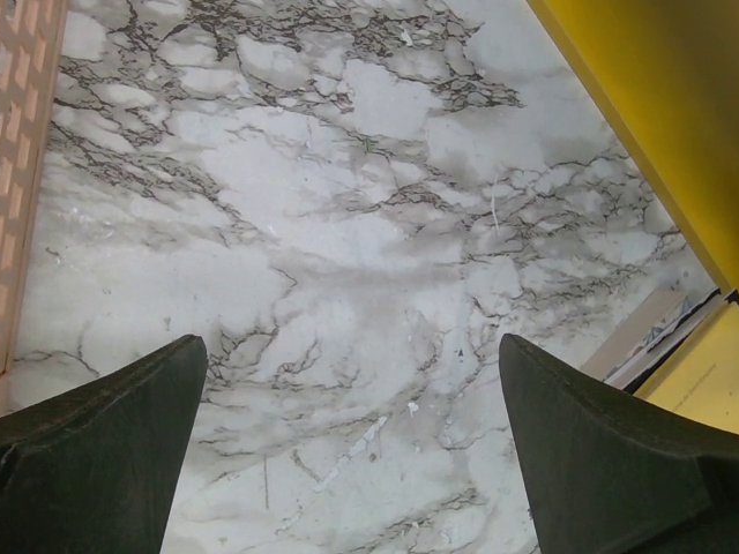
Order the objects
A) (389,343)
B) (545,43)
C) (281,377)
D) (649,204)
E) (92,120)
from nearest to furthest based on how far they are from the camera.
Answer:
(92,120), (281,377), (389,343), (545,43), (649,204)

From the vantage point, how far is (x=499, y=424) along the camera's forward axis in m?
0.34

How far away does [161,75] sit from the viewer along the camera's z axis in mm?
245

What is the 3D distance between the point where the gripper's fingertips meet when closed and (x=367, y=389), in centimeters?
15.4

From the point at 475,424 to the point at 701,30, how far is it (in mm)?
349

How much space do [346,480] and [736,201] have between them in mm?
385

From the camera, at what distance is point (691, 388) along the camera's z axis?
0.33 meters

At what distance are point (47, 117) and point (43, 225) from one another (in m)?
0.05

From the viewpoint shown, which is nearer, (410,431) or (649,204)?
(410,431)

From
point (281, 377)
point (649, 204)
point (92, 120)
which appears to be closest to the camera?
point (92, 120)

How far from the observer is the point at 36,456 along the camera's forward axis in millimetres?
74

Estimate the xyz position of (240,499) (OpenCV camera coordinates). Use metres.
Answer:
(-0.070, 0.121, 0.269)

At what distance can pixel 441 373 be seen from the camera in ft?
1.03

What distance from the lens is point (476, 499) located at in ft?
1.09

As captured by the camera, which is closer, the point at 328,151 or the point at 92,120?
the point at 92,120

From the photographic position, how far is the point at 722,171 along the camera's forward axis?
400 millimetres

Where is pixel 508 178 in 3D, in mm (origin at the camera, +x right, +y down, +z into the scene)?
(92, -65, 329)

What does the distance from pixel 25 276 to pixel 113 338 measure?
0.05 metres

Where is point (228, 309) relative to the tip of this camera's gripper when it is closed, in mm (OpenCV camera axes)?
(-69, -3, 114)

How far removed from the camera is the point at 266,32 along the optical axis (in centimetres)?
26.4

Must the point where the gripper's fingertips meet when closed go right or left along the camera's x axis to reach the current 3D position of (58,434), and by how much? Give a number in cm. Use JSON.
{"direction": "left", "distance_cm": 4.4}

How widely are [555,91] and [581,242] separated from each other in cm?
10.7

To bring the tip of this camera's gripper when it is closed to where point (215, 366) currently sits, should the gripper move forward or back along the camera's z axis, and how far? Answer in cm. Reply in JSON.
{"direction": "forward", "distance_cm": 11.2}

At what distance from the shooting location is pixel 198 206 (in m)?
0.25

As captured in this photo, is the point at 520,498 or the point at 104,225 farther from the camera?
the point at 520,498

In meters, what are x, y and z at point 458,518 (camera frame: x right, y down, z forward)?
(0.059, 0.160, 0.326)

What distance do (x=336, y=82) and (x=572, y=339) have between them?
239mm
